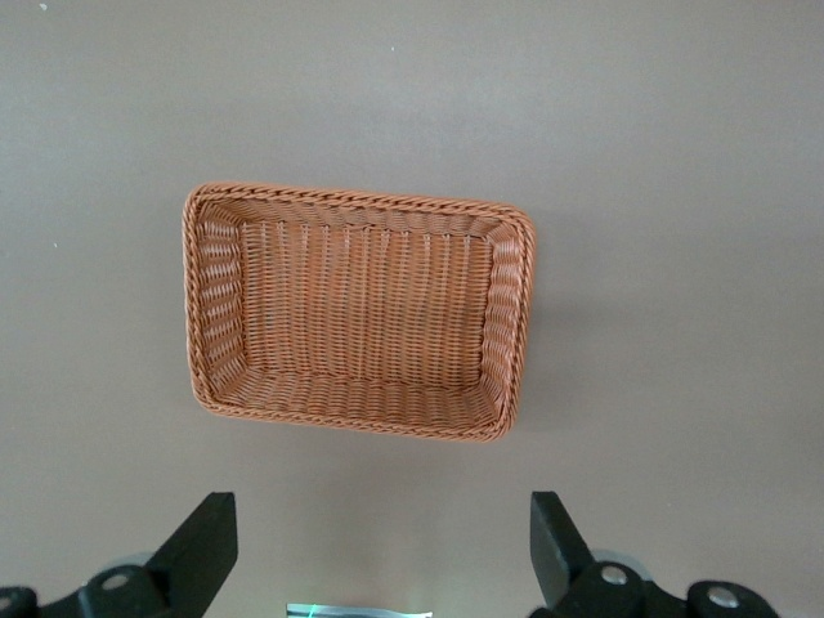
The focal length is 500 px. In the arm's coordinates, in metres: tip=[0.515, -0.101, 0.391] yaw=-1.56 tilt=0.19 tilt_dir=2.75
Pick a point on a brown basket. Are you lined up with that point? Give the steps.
Brown basket: at (353, 309)
Where the gripper would land: (433, 278)
Offset right in the picture ≈ -0.088 m
Offset up in the picture ≈ -0.034 m
Picture right, in the arm's axes = (cos(yaw), sin(yaw)) = (cos(-1.56), sin(-1.56)) = (0.011, -1.000)
Picture up, in the arm's axes = (-sin(yaw), cos(yaw)) = (1.000, 0.011)
Move = offset right × picture right + offset up × picture up = -0.088 × (0.011, -1.000) + (-0.034) × (1.000, 0.011) = (-0.035, 0.088) m
Target = tip + move = (0.515, -0.101) + (-0.035, 0.088) = (0.480, -0.013) m
Length of the move = √((-0.035)² + 0.088²) = 0.095 m
Lined up (within 0.02 m)? 0.095 ≥ 0.02, so no
